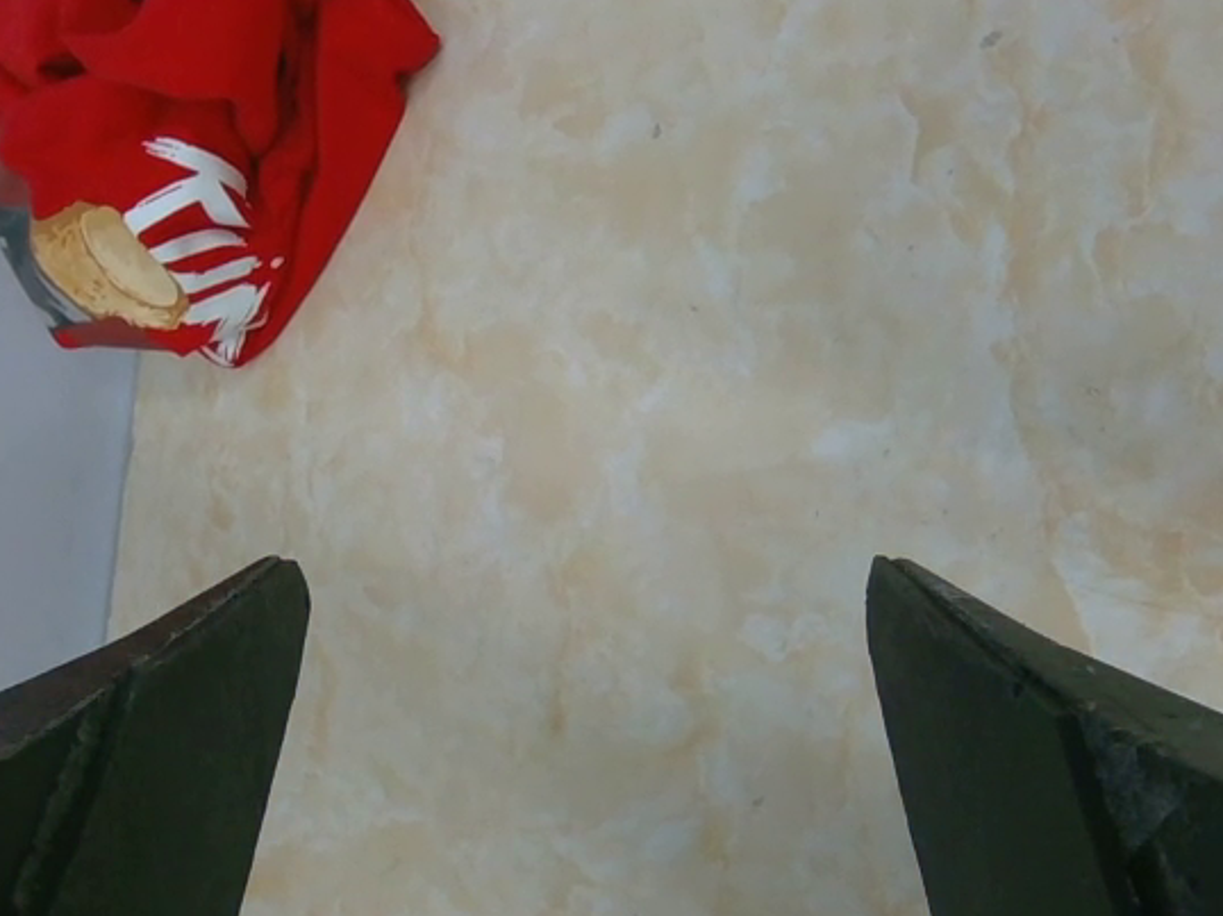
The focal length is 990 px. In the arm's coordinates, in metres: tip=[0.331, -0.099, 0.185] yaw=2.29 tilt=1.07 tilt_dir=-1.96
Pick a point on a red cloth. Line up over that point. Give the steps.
Red cloth: pixel (223, 35)
Spot straight below the gripper: (958, 545)
Offset right in the picture ≈ -0.232 m
Offset up in the picture ≈ 0.183 m
Picture right, in the arm's axes = (cos(yaw), sin(yaw)) = (cos(2.29), sin(2.29)) = (-0.659, 0.752)
Picture up, in the arm's axes = (-sin(yaw), cos(yaw)) = (-0.752, -0.659)
Move = offset right * picture right + offset up * picture up = -0.232 * (-0.659, 0.752) + 0.183 * (-0.752, -0.659) = (0.015, -0.295) m
New position = tip + move = (0.331, -0.099) + (0.015, -0.295) = (0.346, -0.394) m
Length of the move = sqrt(0.015^2 + (-0.295)^2) = 0.295 m
Lined up to begin with (within 0.02 m)? 0.295 >= 0.02, so no
